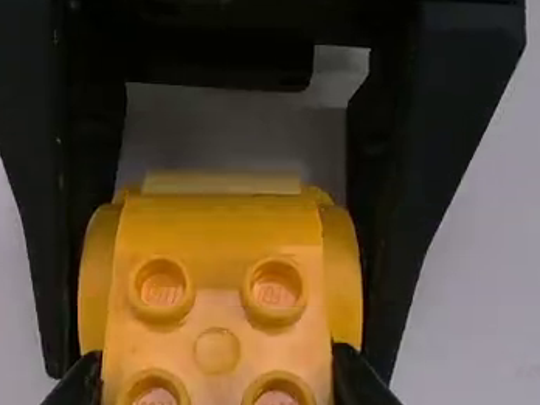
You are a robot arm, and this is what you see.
<question>Is the spot at pixel (314, 120) more than 400 mm from where the picture was taken? Reply YES or NO.</question>
<answer>NO.</answer>
<question>Where along the depth axis is the spot at pixel (135, 216), counting from the camera (millimeters)? Digits only.</question>
<answer>99</answer>
<question>What's the depth to the spot at pixel (297, 135) (millimeters)? Digits only.</question>
<answer>167</answer>
<question>Range to the spot at pixel (59, 250) (millimeters)? Digits only.</question>
<answer>111</answer>
<question>From where this photo was taken, how far away is the spot at pixel (218, 171) (millimeters)? Digits only.</question>
<answer>161</answer>
